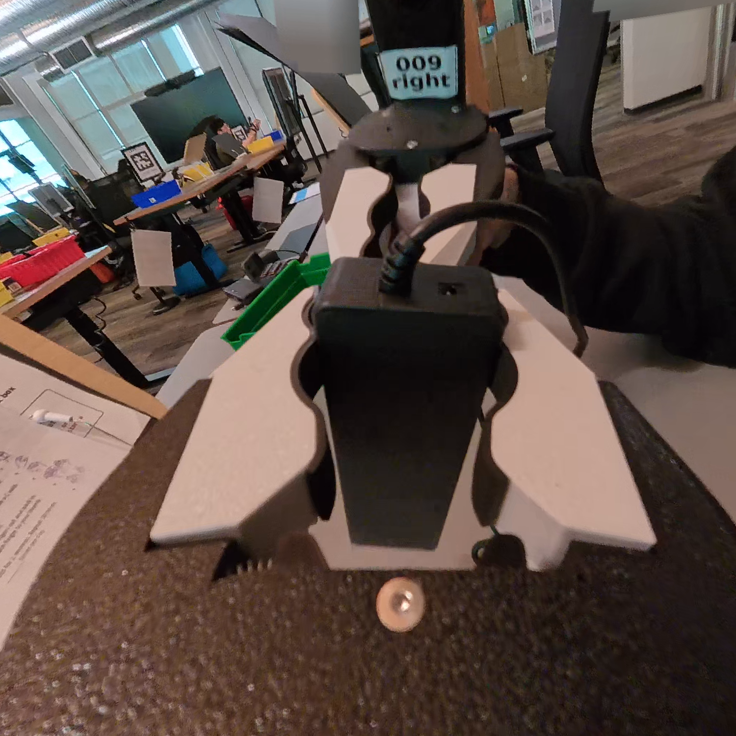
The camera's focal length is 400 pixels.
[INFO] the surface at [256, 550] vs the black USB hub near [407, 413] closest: the surface at [256, 550]
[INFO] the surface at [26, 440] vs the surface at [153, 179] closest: the surface at [26, 440]
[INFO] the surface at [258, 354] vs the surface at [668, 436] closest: the surface at [258, 354]
